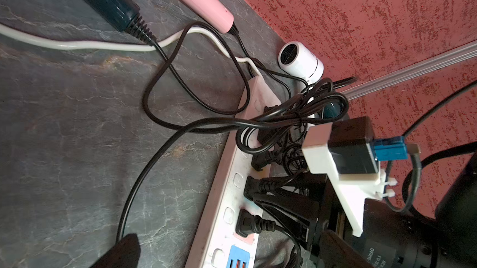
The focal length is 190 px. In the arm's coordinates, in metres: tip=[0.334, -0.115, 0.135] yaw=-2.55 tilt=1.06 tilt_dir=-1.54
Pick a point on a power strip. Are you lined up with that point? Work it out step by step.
Power strip: at (219, 265)
Where the gripper would land if lowered straight down: (142, 227)
Gap right in the picture ≈ 0.073 m
Gap up in the picture ≈ -0.036 m
Picture right, in the arm's axes = (cos(yaw), sin(yaw)) = (cos(-2.55), sin(-2.55)) = (-0.830, -0.558)
Picture up, in the arm's axes = (-sin(yaw), cos(yaw)) = (0.558, -0.830)
Move = gap right · picture right + gap up · picture up = 0.073 · (-0.830, -0.558) + (-0.036) · (0.558, -0.830) = (-0.081, -0.011) m
Target = tip + move = (0.334, -0.115) + (-0.081, -0.011) = (0.253, -0.126) m
Length of the move = √((-0.081)² + (-0.011)²) = 0.082 m
Lined up (within 0.02 m)? 0.082 ≥ 0.02, so no
